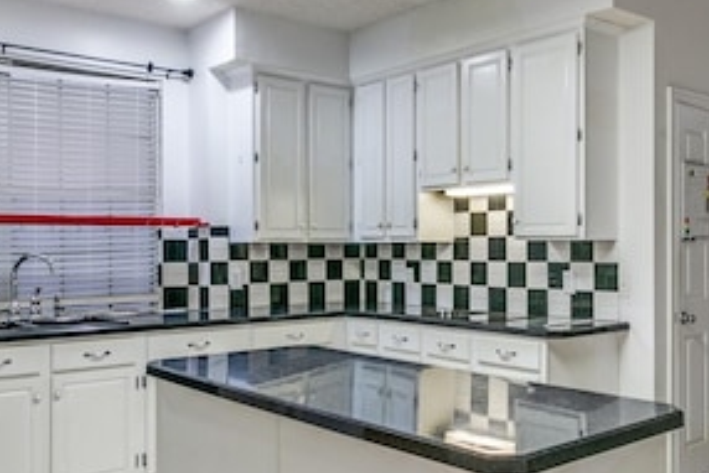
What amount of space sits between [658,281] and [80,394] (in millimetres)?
2944

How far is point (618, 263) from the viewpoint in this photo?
12.9ft

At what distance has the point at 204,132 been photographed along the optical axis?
16.8ft

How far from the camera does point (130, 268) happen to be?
4.93m

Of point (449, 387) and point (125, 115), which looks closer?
point (449, 387)

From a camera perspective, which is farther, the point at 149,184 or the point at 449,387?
the point at 149,184

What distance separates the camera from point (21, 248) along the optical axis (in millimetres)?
4564

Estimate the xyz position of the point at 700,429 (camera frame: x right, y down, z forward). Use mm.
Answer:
(1904, 1062, 4085)

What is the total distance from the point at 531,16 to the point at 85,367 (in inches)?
114

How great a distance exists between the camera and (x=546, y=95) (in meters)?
3.95

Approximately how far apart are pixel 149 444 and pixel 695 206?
3.20 m

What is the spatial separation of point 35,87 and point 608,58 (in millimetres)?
3215

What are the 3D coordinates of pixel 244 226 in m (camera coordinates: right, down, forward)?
(-0.67, -0.06, 4.87)

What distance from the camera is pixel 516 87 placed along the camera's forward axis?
410 centimetres

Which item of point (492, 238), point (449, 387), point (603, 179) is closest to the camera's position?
point (449, 387)

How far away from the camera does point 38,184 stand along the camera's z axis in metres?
4.64

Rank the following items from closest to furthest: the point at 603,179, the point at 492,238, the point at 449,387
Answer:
1. the point at 449,387
2. the point at 603,179
3. the point at 492,238

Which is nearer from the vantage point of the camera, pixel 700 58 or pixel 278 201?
pixel 700 58

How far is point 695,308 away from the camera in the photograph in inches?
161

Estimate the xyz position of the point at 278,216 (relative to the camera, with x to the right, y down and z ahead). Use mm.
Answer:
(-457, -120, 4920)

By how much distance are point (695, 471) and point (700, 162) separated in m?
1.70

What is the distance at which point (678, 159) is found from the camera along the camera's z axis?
397 cm

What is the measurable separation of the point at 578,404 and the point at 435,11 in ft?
10.6
